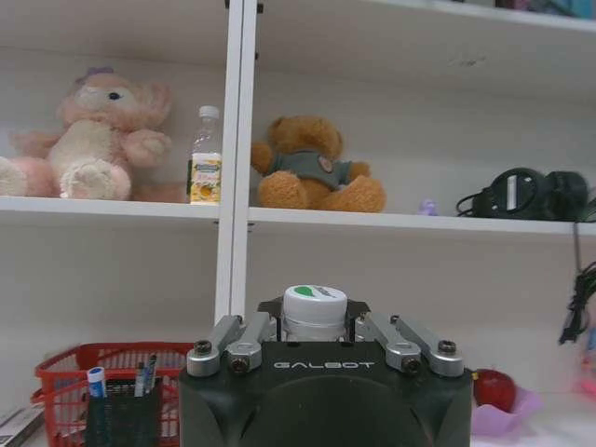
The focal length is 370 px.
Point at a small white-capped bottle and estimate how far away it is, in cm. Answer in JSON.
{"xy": [203, 188], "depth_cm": 51.9}
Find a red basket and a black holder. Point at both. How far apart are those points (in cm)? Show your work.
Red basket: at (62, 395), depth: about 49.3 cm
Black holder: at (123, 419), depth: about 42.4 cm
Gap across the image: about 11.6 cm
Depth gap = 49.3 - 42.4 = 6.9 cm
Total distance = sqrt(gap across the image^2 + depth gap^2) = sqrt(11.6^2 + 6.9^2) = 13.5 cm
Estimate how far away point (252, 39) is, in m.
0.517
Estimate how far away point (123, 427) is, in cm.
42.3
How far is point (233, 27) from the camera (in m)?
0.516
